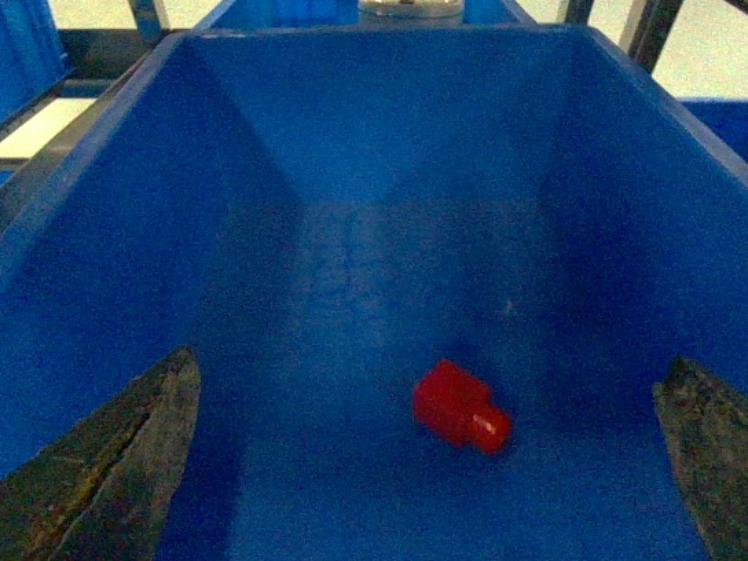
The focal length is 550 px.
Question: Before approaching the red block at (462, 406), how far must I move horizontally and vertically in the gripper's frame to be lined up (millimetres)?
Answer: 37mm to the right, then 178mm down

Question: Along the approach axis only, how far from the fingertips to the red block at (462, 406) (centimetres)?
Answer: 15.9cm

